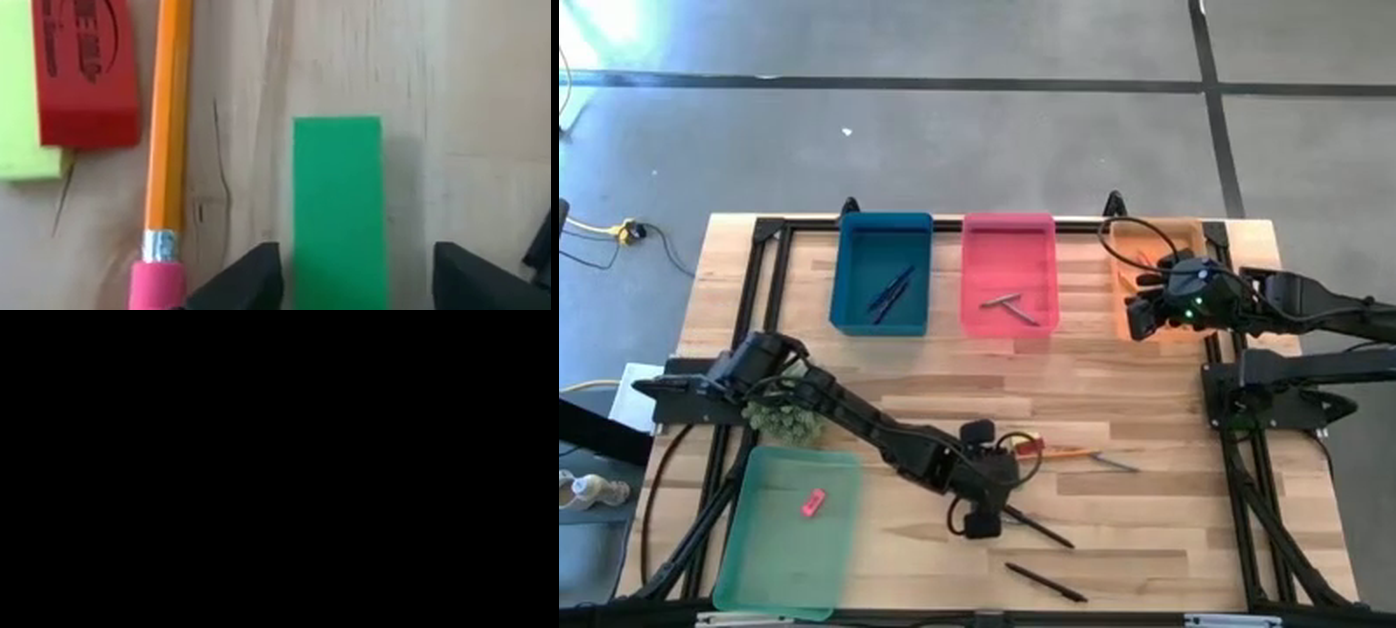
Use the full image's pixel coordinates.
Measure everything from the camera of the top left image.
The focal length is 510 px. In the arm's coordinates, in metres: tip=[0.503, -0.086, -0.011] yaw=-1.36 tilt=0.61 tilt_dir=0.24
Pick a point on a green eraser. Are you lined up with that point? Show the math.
Green eraser: at (338, 229)
Going straight down, the gripper lands at: (364, 269)
Gap right in the image ≈ -0.006 m
Gap up in the image ≈ 0.006 m
Image right, in the arm's axes = (cos(yaw), sin(yaw)) = (cos(-1.36), sin(-1.36)) = (0.209, -0.978)
Image up, in the arm's axes = (-sin(yaw), cos(yaw)) = (0.978, 0.209)
Move = gap right × image right + gap up × image up = -0.006 × (0.209, -0.978) + 0.006 × (0.978, 0.209) = (0.005, 0.007) m
Goal = tip + move = (0.503, -0.086) + (0.005, 0.007) = (0.508, -0.079) m
Length of the move = √(0.005² + 0.007²) = 0.009 m
Lined up (within 0.02 m)? 0.009 < 0.02, so yes
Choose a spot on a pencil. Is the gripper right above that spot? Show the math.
Pencil: at (168, 83)
Going straight down, the gripper lands at: (364, 269)
Gap right in the image ≈ -0.042 m
Gap up in the image ≈ 0.038 m
Image right, in the arm's axes = (cos(yaw), sin(yaw)) = (cos(-1.36), sin(-1.36)) = (0.209, -0.978)
Image up, in the arm's axes = (-sin(yaw), cos(yaw)) = (0.978, 0.209)
Move = gap right × image right + gap up × image up = -0.042 × (0.209, -0.978) + 0.038 × (0.978, 0.209) = (0.028, 0.049) m
Goal = tip + move = (0.503, -0.086) + (0.028, 0.049) = (0.531, -0.037) m
Length of the move = √(0.028² + 0.049²) = 0.056 m
Lined up (within 0.02 m)? 0.056 ≥ 0.02, so no
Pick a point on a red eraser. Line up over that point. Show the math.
Red eraser: at (81, 36)
Going straight down, the gripper lands at: (364, 269)
Gap right in the image ≈ -0.060 m
Gap up in the image ≈ 0.046 m
Image right, in the arm's axes = (cos(yaw), sin(yaw)) = (cos(-1.36), sin(-1.36)) = (0.209, -0.978)
Image up, in the arm's axes = (-sin(yaw), cos(yaw)) = (0.978, 0.209)
Move = gap right × image right + gap up × image up = -0.060 × (0.209, -0.978) + 0.046 × (0.978, 0.209) = (0.032, 0.068) m
Goal = tip + move = (0.503, -0.086) + (0.032, 0.068) = (0.535, -0.018) m
Length of the move = √(0.032² + 0.068²) = 0.075 m
Lined up before moving (within 0.02 m)? 0.075 ≥ 0.02, so no
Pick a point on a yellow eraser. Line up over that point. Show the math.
Yellow eraser: at (11, 91)
Going straight down, the gripper lands at: (364, 269)
Gap right in the image ≈ -0.078 m
Gap up in the image ≈ 0.038 m
Image right, in the arm's axes = (cos(yaw), sin(yaw)) = (cos(-1.36), sin(-1.36)) = (0.209, -0.978)
Image up, in the arm's axes = (-sin(yaw), cos(yaw)) = (0.978, 0.209)
Move = gap right × image right + gap up × image up = -0.078 × (0.209, -0.978) + 0.038 × (0.978, 0.209) = (0.021, 0.084) m
Goal = tip + move = (0.503, -0.086) + (0.021, 0.084) = (0.524, -0.002) m
Length of the move = √(0.021² + 0.084²) = 0.087 m
Lined up before moving (within 0.02 m)? 0.087 ≥ 0.02, so no
